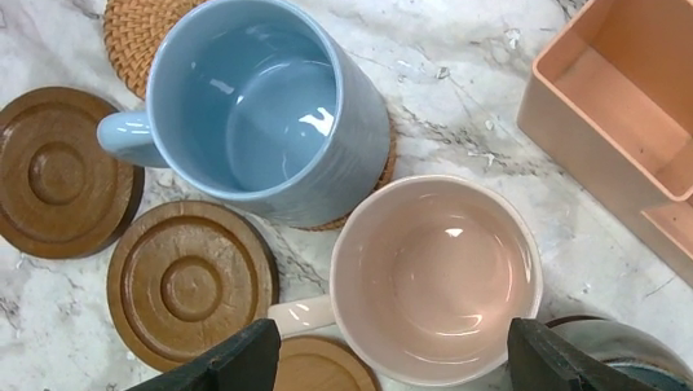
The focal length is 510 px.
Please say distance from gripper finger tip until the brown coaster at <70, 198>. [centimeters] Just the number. 28.4
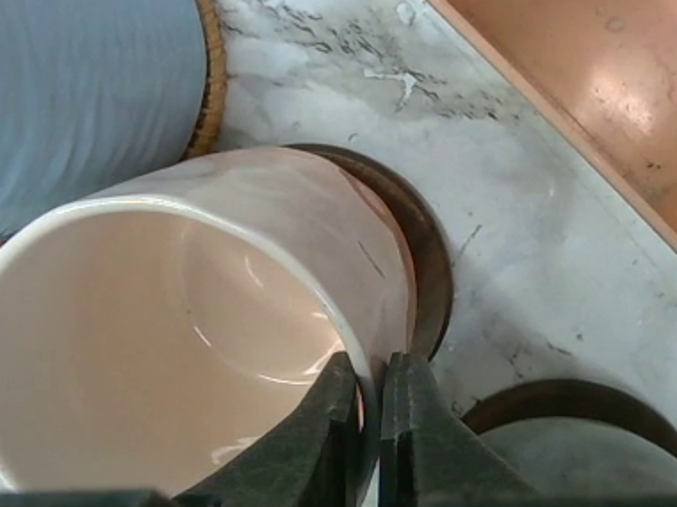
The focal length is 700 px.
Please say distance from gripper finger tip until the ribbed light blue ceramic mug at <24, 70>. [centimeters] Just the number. 9.2
